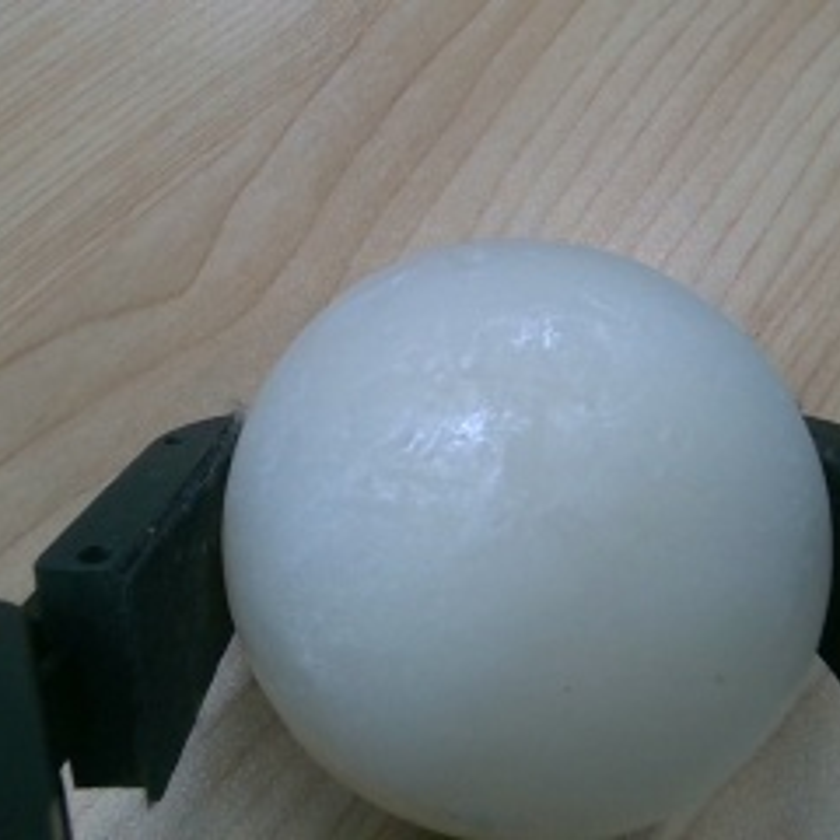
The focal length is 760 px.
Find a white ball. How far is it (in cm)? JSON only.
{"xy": [530, 533], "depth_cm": 6.4}
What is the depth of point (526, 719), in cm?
6.3
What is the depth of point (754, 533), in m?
0.07
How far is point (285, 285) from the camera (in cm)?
12.4
